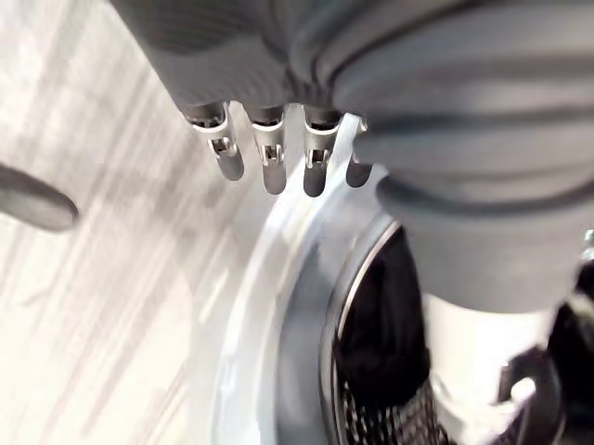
Q: Find the distance between the spot at pixel 370,106 and the camera. A rough figure will do.
A: 0.07 meters.
Q: I want the one farther from the camera, the spot at pixel 10,336 or the spot at pixel 205,36.
A: The spot at pixel 10,336.
Q: what depth is the spot at pixel 433,240 at
A rough figure will do.
A: 0.12 meters.
